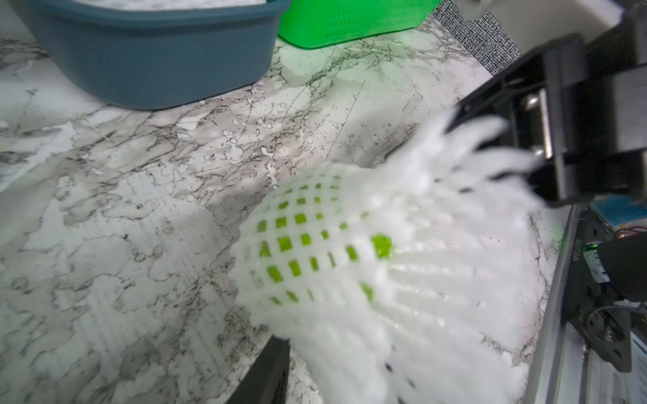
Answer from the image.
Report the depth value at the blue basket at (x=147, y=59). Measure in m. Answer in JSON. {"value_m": 0.12}
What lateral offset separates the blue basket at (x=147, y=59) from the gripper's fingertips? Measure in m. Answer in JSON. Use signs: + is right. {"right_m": -0.10}
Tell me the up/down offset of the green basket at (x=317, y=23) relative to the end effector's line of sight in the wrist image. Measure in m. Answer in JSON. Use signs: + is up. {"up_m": 0.14}
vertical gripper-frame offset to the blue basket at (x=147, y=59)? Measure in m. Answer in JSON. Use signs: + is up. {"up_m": 0.10}
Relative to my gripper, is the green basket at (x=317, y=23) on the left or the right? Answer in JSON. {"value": "left"}
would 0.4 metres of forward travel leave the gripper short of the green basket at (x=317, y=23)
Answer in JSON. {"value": false}
